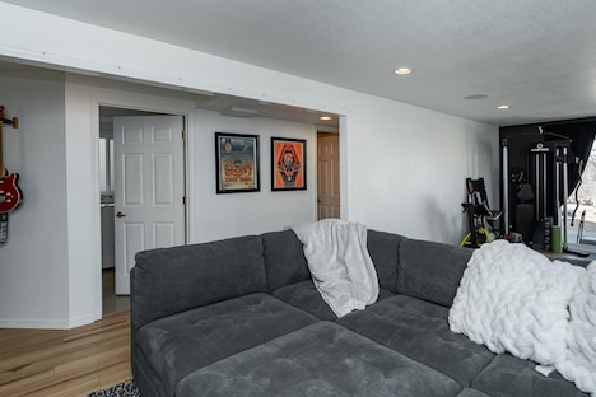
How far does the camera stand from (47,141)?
10.8 ft

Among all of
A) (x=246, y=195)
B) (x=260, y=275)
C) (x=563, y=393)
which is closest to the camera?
(x=563, y=393)

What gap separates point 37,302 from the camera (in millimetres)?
3372

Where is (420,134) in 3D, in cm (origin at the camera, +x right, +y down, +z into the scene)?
(170, -89, 446)

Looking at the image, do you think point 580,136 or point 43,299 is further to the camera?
point 580,136

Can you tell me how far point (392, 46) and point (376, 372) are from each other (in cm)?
204

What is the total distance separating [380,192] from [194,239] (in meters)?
2.18

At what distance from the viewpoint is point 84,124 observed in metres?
3.32

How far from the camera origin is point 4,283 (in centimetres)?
342

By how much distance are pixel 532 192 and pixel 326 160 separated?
372 centimetres

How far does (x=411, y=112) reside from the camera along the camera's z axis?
4286 mm

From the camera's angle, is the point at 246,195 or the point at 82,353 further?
the point at 246,195

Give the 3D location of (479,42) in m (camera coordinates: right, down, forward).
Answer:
(1.27, -1.09, 2.17)

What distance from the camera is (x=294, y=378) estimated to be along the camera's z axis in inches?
57.4

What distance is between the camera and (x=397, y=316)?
2014 mm

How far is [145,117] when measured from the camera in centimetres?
391

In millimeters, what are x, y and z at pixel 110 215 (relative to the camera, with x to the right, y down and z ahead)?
(-2526, 210, 5039)

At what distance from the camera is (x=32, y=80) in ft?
10.8

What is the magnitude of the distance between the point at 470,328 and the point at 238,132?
3.48 m

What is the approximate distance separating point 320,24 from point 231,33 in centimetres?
60

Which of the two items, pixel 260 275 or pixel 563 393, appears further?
pixel 260 275

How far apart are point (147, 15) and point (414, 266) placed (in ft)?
7.51

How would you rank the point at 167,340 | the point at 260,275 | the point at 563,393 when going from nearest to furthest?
the point at 563,393 < the point at 167,340 < the point at 260,275
